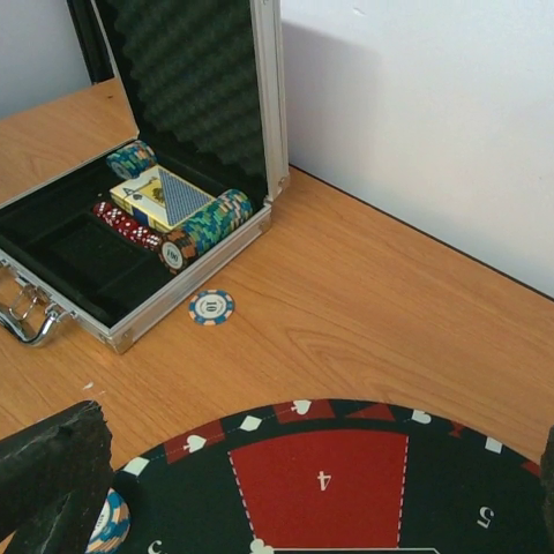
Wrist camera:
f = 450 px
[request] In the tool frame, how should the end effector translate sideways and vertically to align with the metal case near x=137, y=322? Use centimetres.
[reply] left: 15.9cm, then down: 13.6cm
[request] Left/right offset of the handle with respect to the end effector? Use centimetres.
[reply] left: 27.8cm
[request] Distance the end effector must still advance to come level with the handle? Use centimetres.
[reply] approx. 24.9cm
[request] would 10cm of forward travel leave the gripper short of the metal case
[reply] yes
